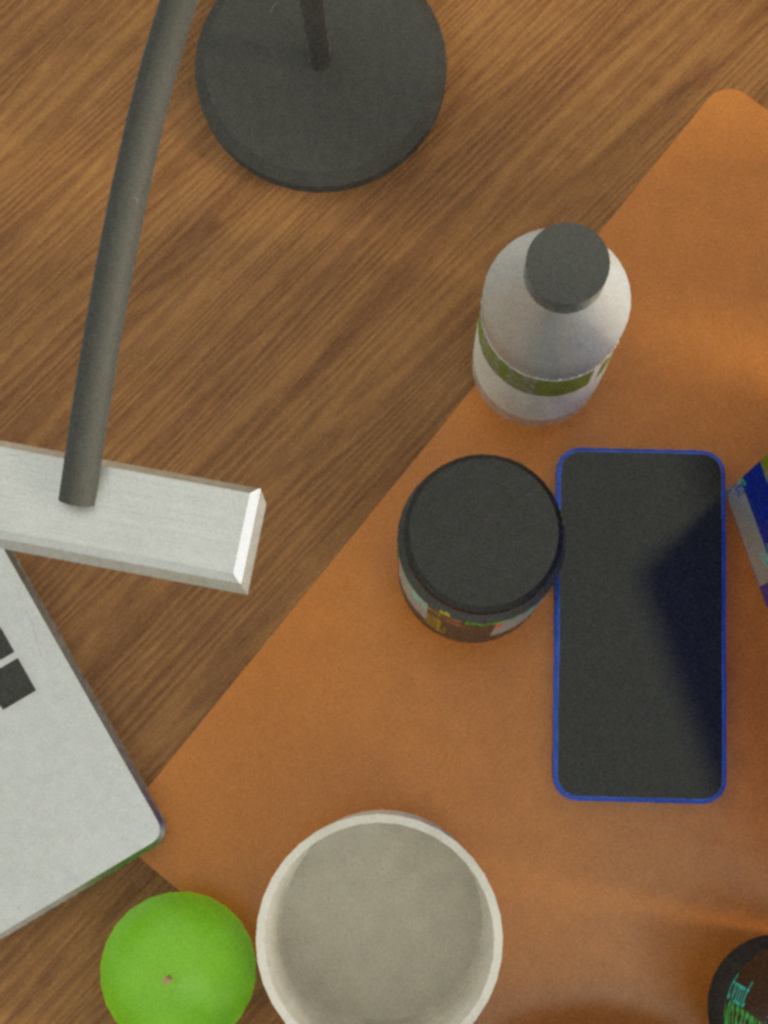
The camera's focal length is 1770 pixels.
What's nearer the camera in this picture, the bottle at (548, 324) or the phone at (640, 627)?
the bottle
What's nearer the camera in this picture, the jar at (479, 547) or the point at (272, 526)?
the jar at (479, 547)
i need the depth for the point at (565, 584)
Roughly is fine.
75 cm
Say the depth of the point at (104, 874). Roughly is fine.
74 cm
